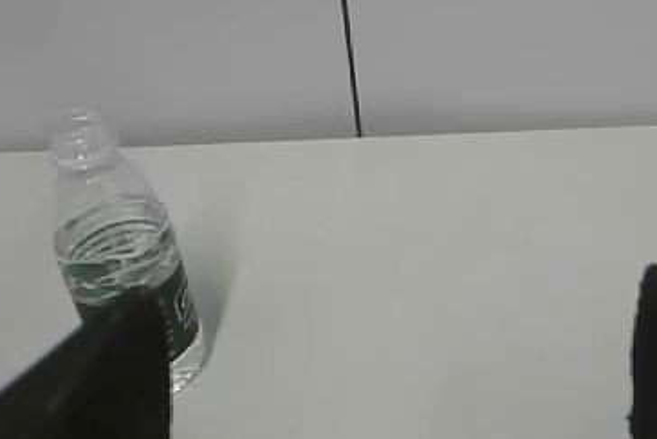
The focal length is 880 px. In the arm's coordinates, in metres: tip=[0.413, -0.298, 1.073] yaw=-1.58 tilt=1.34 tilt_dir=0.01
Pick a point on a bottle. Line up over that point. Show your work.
Bottle: pixel (116, 253)
Spot straight below the gripper: below the image
Gap right in the image: about -0.154 m
Gap up in the image: about 0.250 m
Image right, in the arm's axes = (cos(yaw), sin(yaw)) = (cos(-1.58), sin(-1.58)) = (-0.009, -1.000)
Image up, in the arm's axes = (-sin(yaw), cos(yaw)) = (1.000, -0.009)
Move = gap right * image right + gap up * image up = -0.154 * (-0.009, -1.000) + 0.250 * (1.000, -0.009) = (0.251, 0.152) m
Goal = tip + move = (0.413, -0.298) + (0.251, 0.152) = (0.664, -0.146) m
Length of the move = sqrt(0.251^2 + 0.152^2) = 0.293 m
Lined up before moving (within 0.02 m)? 0.293 >= 0.02, so no
